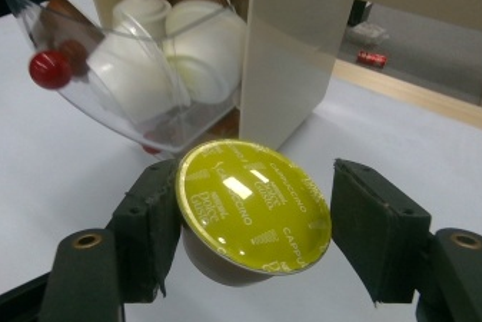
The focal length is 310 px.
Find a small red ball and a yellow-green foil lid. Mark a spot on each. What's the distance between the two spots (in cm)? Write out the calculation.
Small red ball: pixel (49, 65), depth ≈ 13.4 cm
Yellow-green foil lid: pixel (252, 205), depth ≈ 9.6 cm
Offset in the image plane ≈ 10.2 cm
Depth offset = 13.4 - 9.6 = 3.8 cm
Straight-line distance = √(offset in the image plane² + depth offset²) = √(10.2² + 3.8²) = 10.9 cm
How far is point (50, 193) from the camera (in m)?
0.258
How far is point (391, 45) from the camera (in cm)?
181.0
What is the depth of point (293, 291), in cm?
21.1
